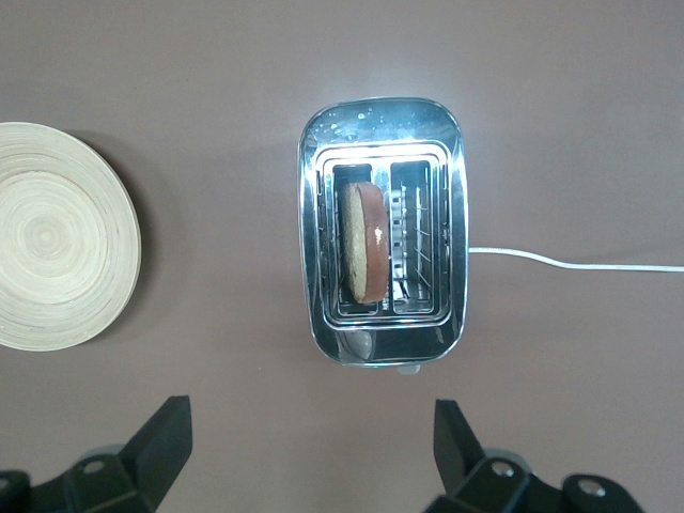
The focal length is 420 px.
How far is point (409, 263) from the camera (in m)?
0.412
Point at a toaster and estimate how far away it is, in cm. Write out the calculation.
Pixel: (400, 144)
Opposite edges: (380, 99), (387, 365)
Size in the image = √((387 - 380)² + (365 - 99)²) = 266 px
Real size ≈ 24.6 cm
Distance from the camera = focal length × real size / size in the image = 420 × 24.6 / 266 = 38.8 cm
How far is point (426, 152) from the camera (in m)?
0.369
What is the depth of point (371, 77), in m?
0.535
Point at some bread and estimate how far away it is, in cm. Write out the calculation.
Pixel: (361, 203)
Opposite edges: (361, 182), (369, 301)
Size in the image = √((369 - 361)² + (301 - 182)²) = 119 px
Real size ≈ 10.0 cm
Distance from the camera = focal length × real size / size in the image = 420 × 10.0 / 119 = 35.3 cm
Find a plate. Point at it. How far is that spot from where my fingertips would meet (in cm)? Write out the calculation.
Where the fingertips would meet: at (317, 408), depth ≈ 16.4 cm
Plate: at (70, 230), depth ≈ 56.9 cm
Ahead = object depth - fingertip depth = 56.9 - 16.4 = 40.5 cm
Right of the fingertips ≈ -37.1 cm
Down from the fingertips ≈ -9.9 cm
Total distance = √(ahead² + right² + down²) = √(40.5² + (-37.1)² + (-9.9)²) = 55.8 cm
